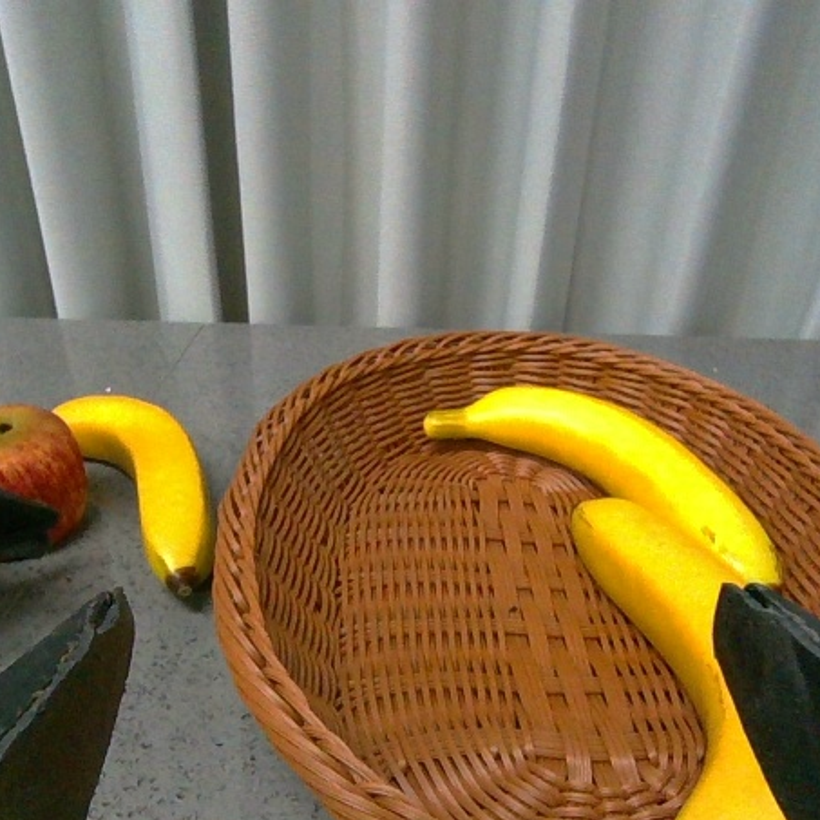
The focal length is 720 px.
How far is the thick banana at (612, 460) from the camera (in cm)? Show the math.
Actual size ~ 15.5 cm
Opposite edges: (478, 400), (762, 528)
Apparent size = sqrt((762 - 478)**2 + (528 - 400)**2) = 312 px
Distance = focal length * actual size / apparent size = 720 * 15.5 / 312 = 35.8 cm
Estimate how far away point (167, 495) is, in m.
0.34
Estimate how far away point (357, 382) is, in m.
0.39
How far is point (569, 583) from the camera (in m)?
0.32
